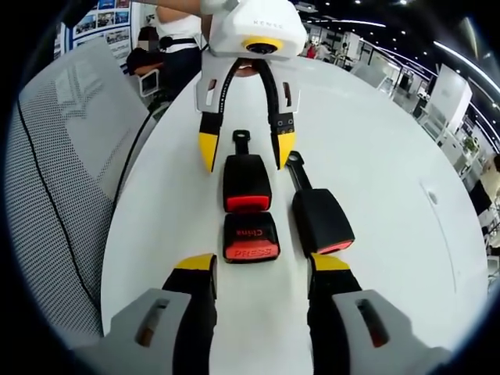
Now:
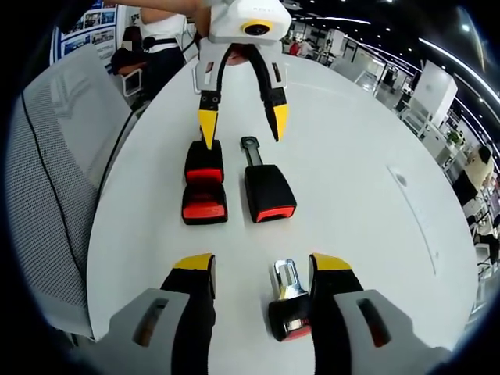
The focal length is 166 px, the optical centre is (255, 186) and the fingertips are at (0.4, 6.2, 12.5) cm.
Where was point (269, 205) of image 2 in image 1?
[326, 239]
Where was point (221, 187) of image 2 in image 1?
[269, 216]
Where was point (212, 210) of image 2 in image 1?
[264, 250]
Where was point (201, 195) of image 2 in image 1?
[248, 231]
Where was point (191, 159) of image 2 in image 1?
[227, 179]
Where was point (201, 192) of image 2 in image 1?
[247, 228]
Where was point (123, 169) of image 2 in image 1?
[138, 176]
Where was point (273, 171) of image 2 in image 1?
[326, 197]
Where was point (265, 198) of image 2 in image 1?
[321, 231]
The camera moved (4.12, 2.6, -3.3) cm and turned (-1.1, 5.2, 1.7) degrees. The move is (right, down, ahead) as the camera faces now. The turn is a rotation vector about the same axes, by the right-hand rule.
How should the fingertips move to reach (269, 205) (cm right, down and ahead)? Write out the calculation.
Match in image 1: (326, 239)
Lens distortion: too large to triangulate
Depth by eye ~ 17.8 cm
Right of the camera = (x - centre x) * depth / focal length = (269 - 255) * 17.8 / 166 = 1.5 cm
Down from the camera = (y - centre y) * depth / focal length = (205 - 186) * 17.8 / 166 = 2.0 cm
From the fingertips = (right, down, depth) - fingertips = (1.5, 2.0, 17.8) - (0.4, 6.2, 12.5) = (1.1, -4.2, 5.3) cm
Would the fingertips close on that exact spot? no
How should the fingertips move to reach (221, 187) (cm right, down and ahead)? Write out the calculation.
Match in image 1: (269, 216)
Lens distortion: small
With the camera's turn undone = (269, 216) rotated by (1.1, -5.2, -1.7) degrees = (255, 212)
Shift in x = 255 - 221 = 34 px
Pixels from centre = 255 - 255 = 0 px
Depth = (focal length * move right - pixels from centre * move ahead) / shift = (166 * 4.12 - 0 * (-3.3)) / 34 = (683.92 - 0) / 34 = 683.92 / 34 = 20.1 cm
Right of the camera = (x - centre x) * depth / focal length = (221 - 255) * 20.1 / 166 = -4.1 cm
Down from the camera = (y - centre y) * depth / focal length = (187 - 186) * 20.1 / 166 = 0.1 cm
From the fingertips = (right, down, depth) - fingertips = (-4.1, 0.1, 20.1) - (0.4, 6.2, 12.5) = (-4.5, -6.1, 7.6) cm
Would the fingertips close on that exact spot? no
